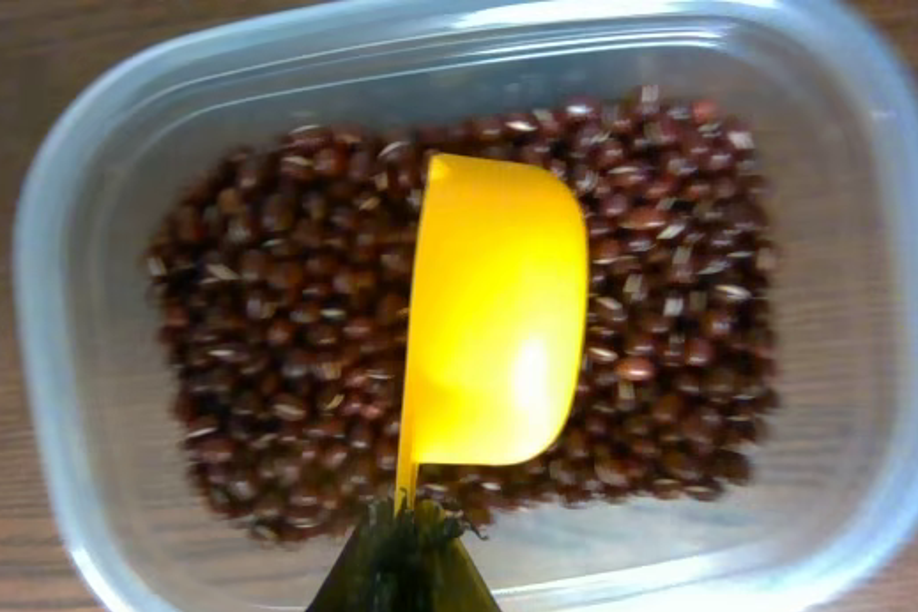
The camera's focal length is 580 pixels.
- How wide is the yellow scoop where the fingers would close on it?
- Probably around 3.0 centimetres.
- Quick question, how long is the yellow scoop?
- Around 5.5 centimetres long.
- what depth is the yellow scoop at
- It's roughly 9.4 centimetres from the lens.
